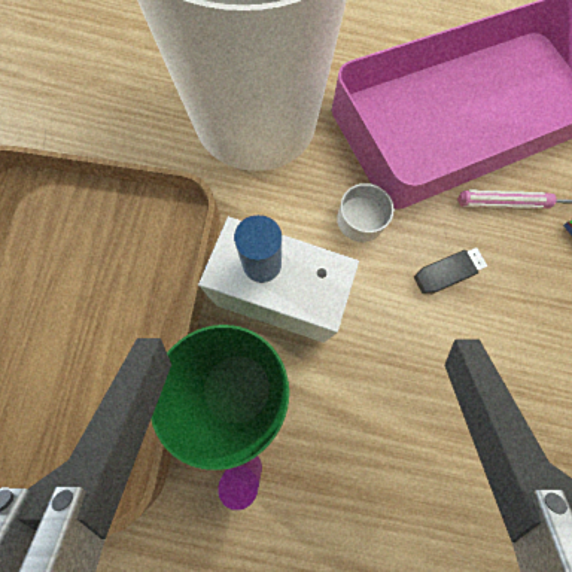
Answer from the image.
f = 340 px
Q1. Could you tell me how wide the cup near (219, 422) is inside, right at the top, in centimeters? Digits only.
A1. 5.5

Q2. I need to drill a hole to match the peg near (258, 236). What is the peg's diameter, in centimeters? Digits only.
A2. 2.0

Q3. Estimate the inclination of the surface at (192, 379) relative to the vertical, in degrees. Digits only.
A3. 12

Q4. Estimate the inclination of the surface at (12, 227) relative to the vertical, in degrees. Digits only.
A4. 90

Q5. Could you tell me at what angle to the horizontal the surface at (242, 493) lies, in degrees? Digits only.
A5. 0

